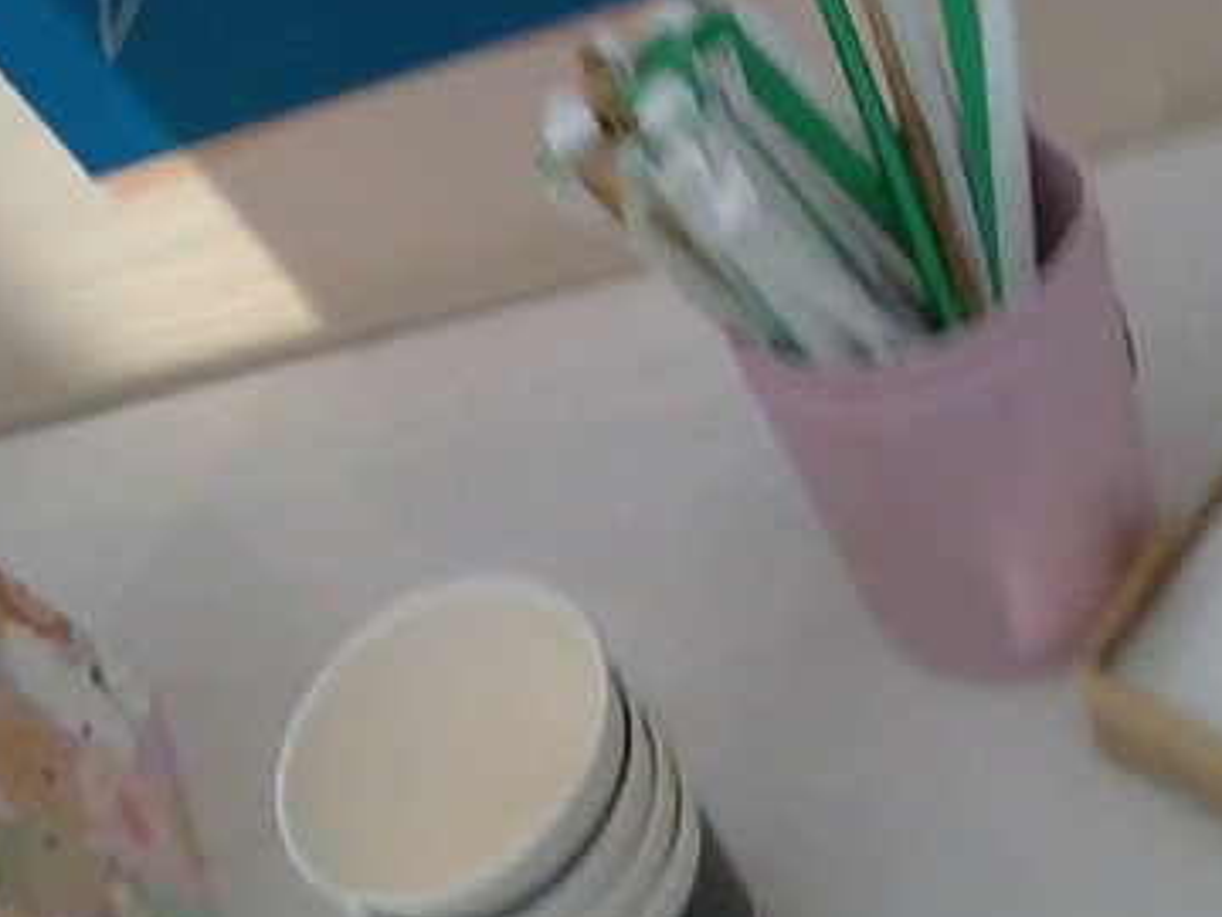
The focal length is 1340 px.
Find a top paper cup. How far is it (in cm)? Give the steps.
Position in the image: (449, 762)
Endpoints: (319, 890), (586, 624)
Size in the image = √((586 − 319)² + (890 − 624)²) = 377 px
True size ≈ 8.7 cm
Distance = focal length × true size ÷ size in the image = 1340 × 8.7 ÷ 377 = 30.9 cm
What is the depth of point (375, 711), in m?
0.34
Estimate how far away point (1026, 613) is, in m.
0.41
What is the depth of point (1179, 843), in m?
0.39
